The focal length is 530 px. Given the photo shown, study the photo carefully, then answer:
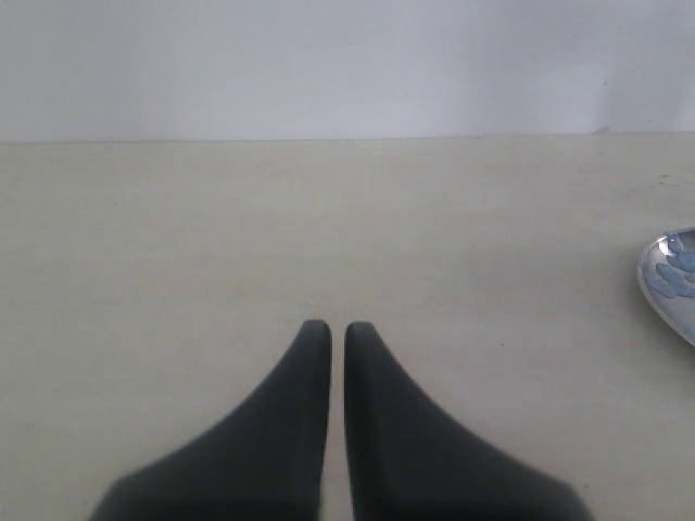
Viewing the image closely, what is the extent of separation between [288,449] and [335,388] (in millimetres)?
39

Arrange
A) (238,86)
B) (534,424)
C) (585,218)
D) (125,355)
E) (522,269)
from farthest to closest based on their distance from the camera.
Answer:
(238,86), (585,218), (522,269), (125,355), (534,424)

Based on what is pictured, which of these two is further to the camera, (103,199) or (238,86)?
(238,86)

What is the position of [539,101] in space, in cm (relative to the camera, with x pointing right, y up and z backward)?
(23.9, 16.7, -66.4)

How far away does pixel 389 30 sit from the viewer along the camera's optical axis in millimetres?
610

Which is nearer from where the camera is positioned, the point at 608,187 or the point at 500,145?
the point at 608,187

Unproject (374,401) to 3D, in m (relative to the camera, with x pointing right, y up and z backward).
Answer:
(0.004, -0.025, -0.080)

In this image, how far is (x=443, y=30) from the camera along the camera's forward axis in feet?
2.007

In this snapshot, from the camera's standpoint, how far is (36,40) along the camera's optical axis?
611 millimetres

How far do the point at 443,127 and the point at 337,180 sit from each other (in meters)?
0.181

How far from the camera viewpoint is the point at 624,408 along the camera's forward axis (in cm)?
32.4

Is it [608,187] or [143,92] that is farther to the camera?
[143,92]

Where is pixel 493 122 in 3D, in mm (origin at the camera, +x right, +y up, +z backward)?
(187, 144, -677)

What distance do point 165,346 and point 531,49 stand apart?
0.517 m

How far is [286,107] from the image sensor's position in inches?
25.99

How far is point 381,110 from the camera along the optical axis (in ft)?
2.178

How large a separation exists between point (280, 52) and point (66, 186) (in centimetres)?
27.9

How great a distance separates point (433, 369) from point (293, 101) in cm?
41.4

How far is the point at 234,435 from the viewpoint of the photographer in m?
0.069

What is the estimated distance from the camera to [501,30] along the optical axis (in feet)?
2.012

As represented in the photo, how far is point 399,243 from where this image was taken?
0.478m

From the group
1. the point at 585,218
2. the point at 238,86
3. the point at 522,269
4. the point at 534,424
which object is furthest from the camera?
the point at 238,86

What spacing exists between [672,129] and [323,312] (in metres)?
0.553
